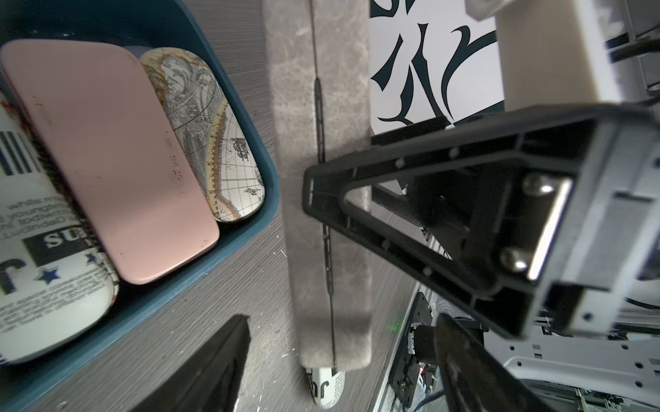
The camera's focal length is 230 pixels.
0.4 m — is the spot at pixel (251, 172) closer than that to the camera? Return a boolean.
True
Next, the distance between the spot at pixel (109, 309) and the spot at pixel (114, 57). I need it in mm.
Around 166 mm.
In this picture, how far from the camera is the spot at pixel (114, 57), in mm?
Maybe 168 mm.
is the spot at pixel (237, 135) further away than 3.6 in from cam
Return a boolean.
True
